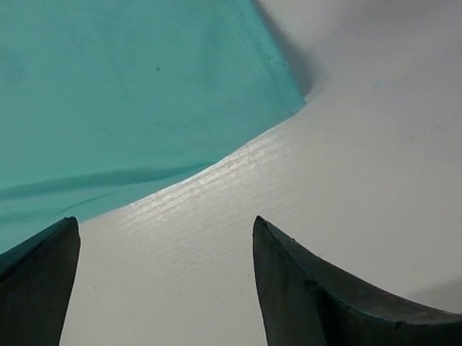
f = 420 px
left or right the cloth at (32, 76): Left.
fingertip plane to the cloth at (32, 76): 15.2 centimeters.
